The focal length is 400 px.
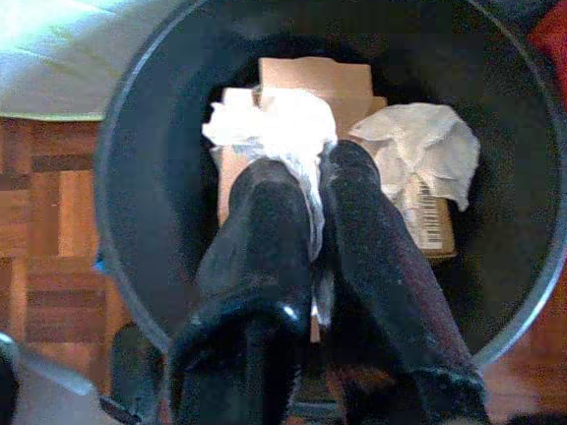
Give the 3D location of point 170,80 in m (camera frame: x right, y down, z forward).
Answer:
(-0.088, -0.103, 0.309)

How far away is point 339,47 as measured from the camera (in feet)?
1.140

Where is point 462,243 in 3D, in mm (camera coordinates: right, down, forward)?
(151, 26, 333)

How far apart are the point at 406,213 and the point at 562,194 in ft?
0.435

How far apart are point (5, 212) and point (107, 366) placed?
0.963 feet

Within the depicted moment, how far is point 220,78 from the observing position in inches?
13.76

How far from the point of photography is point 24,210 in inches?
24.80

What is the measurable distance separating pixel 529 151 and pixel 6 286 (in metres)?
0.711

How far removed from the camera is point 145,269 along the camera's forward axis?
0.281 m

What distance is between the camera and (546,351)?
1.724 ft

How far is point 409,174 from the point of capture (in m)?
0.343

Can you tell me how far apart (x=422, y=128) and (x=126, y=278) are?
0.256 m

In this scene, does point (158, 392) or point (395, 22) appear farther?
point (158, 392)

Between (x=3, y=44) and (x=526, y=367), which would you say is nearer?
(x=3, y=44)

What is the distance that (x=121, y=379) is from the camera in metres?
0.552

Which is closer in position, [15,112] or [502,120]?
[502,120]

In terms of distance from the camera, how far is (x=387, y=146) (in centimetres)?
35.4
